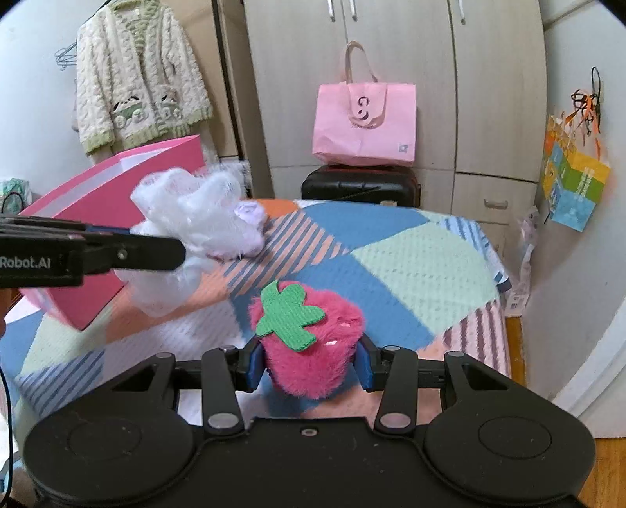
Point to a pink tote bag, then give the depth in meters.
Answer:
(364, 125), 0.774 meters

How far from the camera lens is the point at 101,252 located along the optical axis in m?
0.101

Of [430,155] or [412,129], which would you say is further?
[430,155]

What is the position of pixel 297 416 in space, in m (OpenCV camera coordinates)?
(-0.006, 0.079, 0.147)

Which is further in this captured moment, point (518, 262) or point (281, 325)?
point (518, 262)

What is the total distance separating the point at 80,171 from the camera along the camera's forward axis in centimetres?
112.3

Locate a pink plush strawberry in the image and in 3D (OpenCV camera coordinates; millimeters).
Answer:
(313,344), at (2, 29, 117)

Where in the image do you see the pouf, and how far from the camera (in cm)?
(188, 219), 14.4 cm

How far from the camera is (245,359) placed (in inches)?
4.13

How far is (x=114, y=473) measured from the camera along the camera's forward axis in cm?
3.4

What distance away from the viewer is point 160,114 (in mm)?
876

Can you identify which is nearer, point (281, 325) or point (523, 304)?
point (281, 325)

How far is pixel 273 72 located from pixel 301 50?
12.9cm

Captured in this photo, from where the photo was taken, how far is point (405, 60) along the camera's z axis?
70.2cm

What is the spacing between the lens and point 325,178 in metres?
0.852

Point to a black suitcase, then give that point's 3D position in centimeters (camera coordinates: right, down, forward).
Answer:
(360,188), at (14.9, -24.4, 80.4)

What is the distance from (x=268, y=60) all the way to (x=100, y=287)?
0.960 m

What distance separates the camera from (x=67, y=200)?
1.095ft

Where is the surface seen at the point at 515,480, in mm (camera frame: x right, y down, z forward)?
(36, 36, 31)

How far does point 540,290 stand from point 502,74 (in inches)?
28.94

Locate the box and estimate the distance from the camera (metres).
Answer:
(90, 297), 0.229 metres

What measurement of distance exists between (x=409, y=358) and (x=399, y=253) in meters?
0.186
